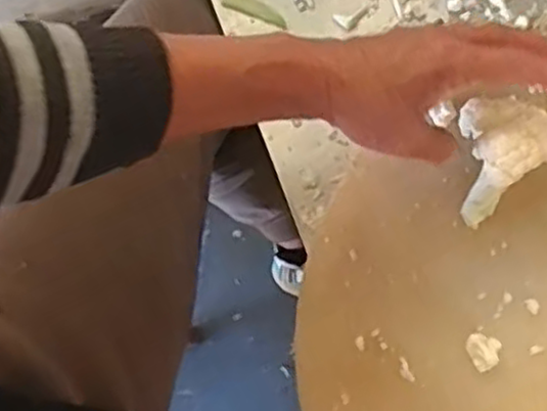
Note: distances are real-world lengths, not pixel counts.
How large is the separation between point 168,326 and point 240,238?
46.9 cm

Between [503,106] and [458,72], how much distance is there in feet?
0.191

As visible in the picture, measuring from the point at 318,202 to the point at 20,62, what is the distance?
9.66 inches

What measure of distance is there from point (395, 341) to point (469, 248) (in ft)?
0.254

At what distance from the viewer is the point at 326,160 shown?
520mm

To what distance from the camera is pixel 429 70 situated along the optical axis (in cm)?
37.8

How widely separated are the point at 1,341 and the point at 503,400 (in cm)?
30.0

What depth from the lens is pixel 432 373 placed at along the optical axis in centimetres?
44.7

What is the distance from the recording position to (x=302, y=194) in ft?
1.692

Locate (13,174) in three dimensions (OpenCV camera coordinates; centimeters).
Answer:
(-11.1, -1.3, 33.3)

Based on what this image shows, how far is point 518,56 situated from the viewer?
15.41 inches

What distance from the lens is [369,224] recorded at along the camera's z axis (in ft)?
1.535

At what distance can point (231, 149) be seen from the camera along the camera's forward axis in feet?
2.049

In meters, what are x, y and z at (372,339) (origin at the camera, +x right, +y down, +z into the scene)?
(0.063, 0.085, 0.455)

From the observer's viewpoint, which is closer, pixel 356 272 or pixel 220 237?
pixel 356 272

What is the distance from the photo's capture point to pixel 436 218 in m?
0.465

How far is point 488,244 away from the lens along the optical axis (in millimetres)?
459

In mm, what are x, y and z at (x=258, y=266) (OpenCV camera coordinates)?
(-18, 80, 960)

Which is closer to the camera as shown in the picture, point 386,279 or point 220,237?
point 386,279

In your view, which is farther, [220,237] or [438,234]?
[220,237]

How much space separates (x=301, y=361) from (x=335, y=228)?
88 millimetres
